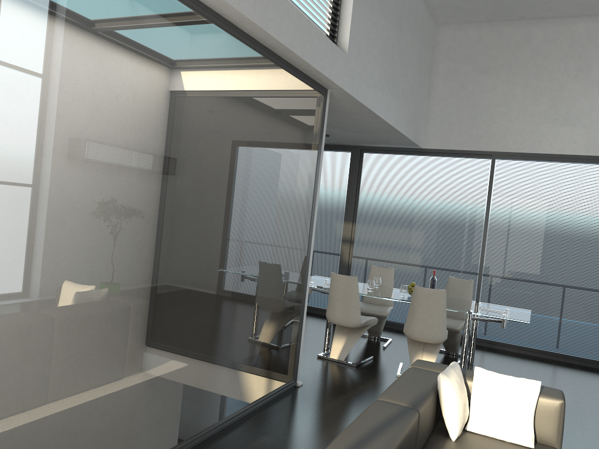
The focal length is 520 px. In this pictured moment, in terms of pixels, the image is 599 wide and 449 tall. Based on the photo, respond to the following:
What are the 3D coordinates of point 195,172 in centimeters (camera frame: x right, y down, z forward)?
(-61, -31, 306)

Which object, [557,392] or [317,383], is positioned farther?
[317,383]

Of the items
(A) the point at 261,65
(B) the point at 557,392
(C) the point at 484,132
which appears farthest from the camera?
(C) the point at 484,132

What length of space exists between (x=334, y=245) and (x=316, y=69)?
4415 mm

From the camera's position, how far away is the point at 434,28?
7491 mm

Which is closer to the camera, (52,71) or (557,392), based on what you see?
(52,71)

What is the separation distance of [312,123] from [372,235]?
3768 millimetres

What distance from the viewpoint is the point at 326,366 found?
17.8ft

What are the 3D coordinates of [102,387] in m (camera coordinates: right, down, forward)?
(-0.97, 0.81, 2.57)

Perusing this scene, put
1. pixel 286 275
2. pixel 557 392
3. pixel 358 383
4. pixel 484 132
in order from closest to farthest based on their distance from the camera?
pixel 557 392
pixel 286 275
pixel 358 383
pixel 484 132

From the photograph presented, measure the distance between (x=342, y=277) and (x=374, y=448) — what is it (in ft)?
11.5

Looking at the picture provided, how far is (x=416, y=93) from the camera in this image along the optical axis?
6.97 meters

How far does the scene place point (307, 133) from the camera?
4.39 meters

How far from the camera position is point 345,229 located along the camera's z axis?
809cm

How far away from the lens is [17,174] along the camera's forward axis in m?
2.04

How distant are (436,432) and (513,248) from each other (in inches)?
183

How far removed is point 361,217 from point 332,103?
306 cm

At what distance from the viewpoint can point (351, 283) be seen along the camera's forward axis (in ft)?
18.1

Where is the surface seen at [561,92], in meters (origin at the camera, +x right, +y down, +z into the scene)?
(3.46, -1.75, 6.85)

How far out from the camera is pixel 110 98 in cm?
242

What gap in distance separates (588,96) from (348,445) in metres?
6.37

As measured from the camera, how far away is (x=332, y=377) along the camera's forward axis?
5.08 metres

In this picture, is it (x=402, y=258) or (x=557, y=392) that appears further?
(x=402, y=258)
